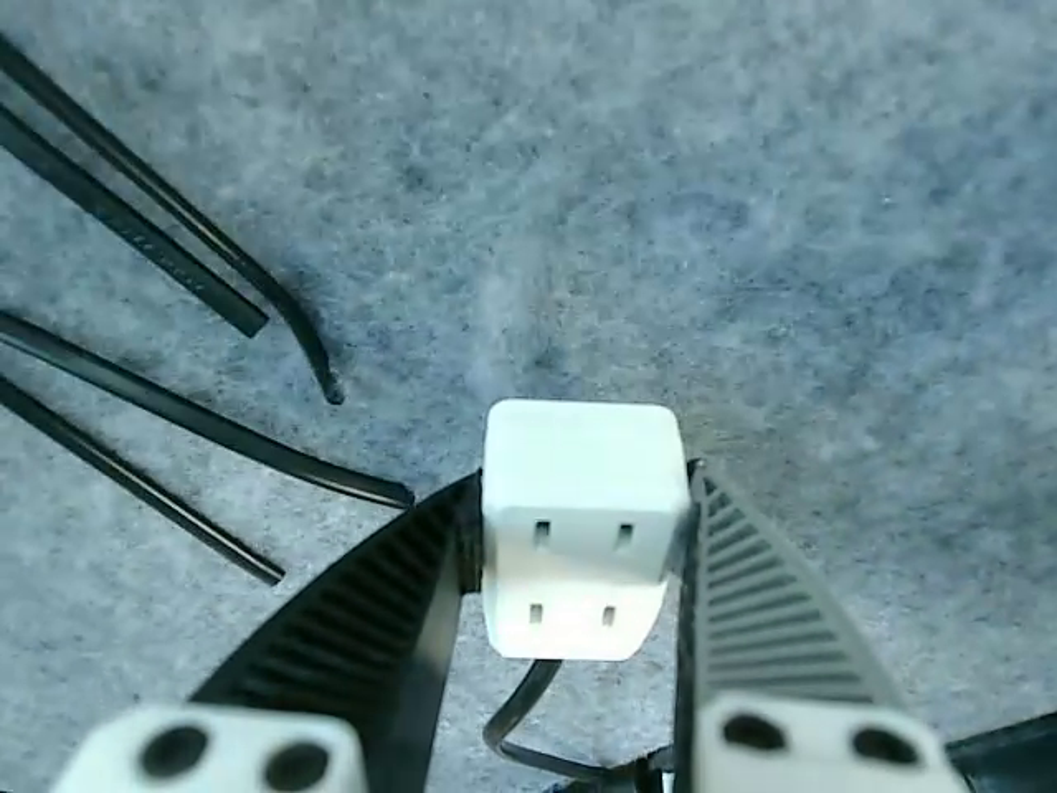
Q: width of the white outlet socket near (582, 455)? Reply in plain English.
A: The real-world width of the white outlet socket near (582, 455) is close to 3.1 cm.
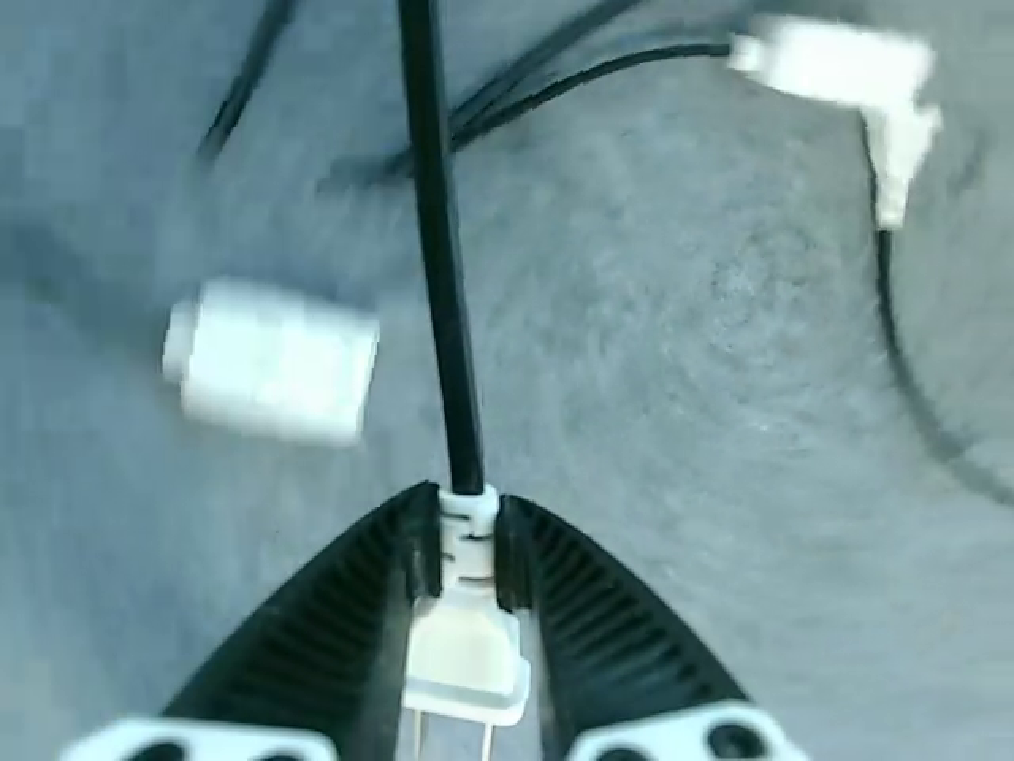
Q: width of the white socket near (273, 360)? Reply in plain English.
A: The real-world width of the white socket near (273, 360) is close to 6.3 cm.
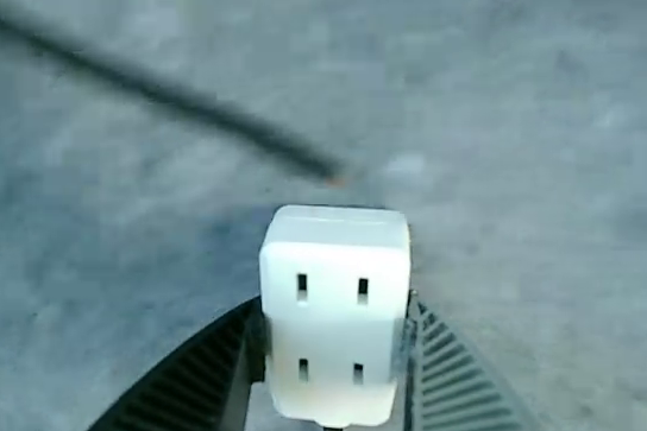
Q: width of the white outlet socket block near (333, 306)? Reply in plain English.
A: The real-world width of the white outlet socket block near (333, 306) is close to 3.3 cm.
